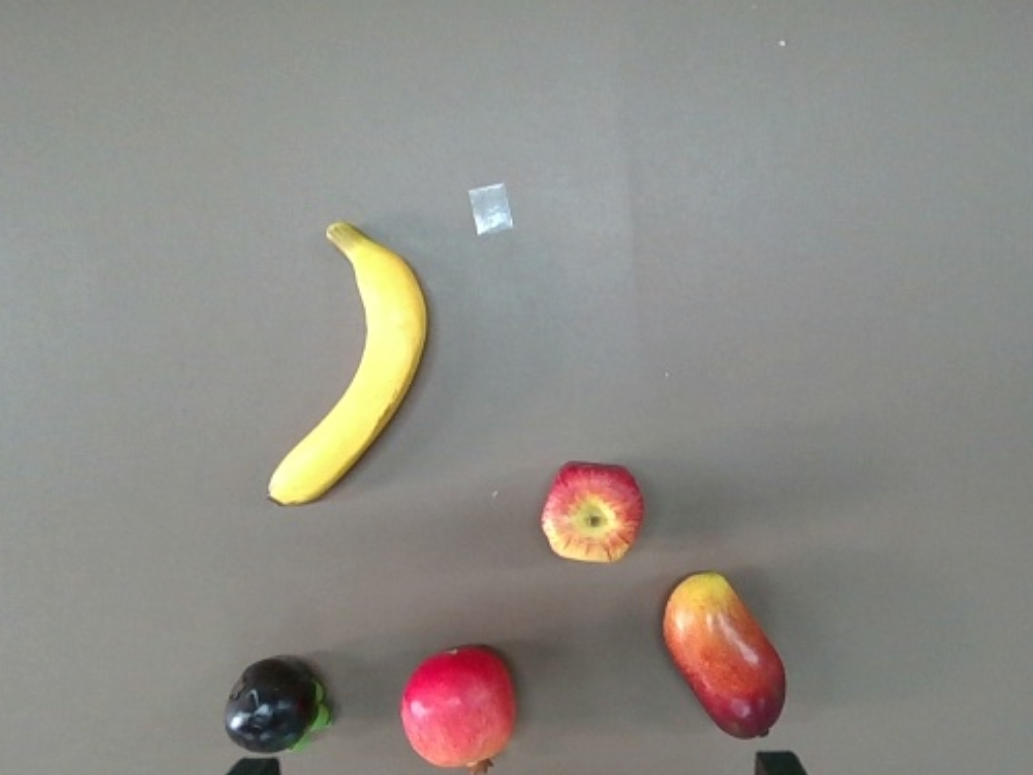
If one sentence says the banana is not left of centre and another says the banana is not right of centre, which sentence is correct, the first or the second?
A. the first B. the second

B. the second

To keep the banana in the shot while discarding one half, right or left, which half goes?
A. left B. right

B. right

